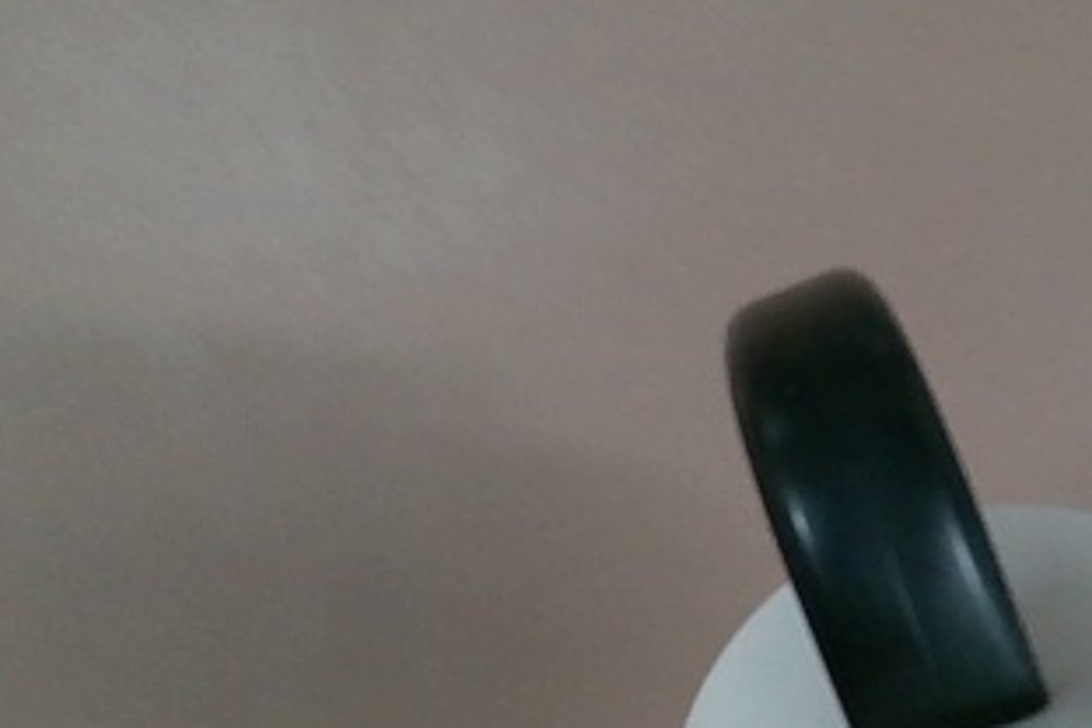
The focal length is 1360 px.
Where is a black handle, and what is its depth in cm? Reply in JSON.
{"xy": [869, 505], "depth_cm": 10.8}
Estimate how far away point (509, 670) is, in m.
0.414
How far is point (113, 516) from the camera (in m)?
0.422
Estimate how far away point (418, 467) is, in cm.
41.1
